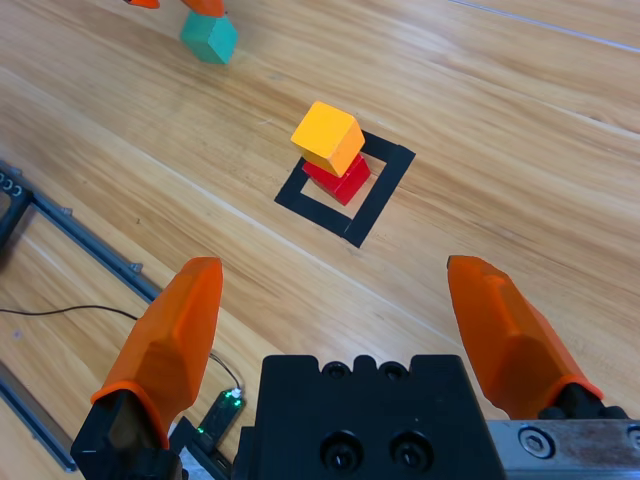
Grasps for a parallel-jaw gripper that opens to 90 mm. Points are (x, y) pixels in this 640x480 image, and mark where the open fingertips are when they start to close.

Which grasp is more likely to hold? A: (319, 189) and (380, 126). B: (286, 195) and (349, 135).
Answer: A

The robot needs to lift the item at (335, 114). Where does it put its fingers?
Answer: [[305, 190], [359, 103]]

